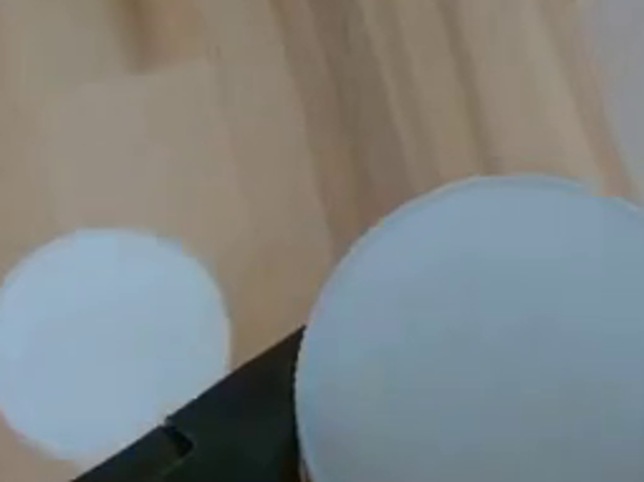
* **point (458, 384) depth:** 0.079 m.
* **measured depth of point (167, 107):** 0.236 m.
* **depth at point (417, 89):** 0.239 m.
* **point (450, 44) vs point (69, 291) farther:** Point (450, 44).
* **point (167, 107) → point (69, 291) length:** 0.086 m.
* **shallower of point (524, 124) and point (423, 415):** Point (423, 415).
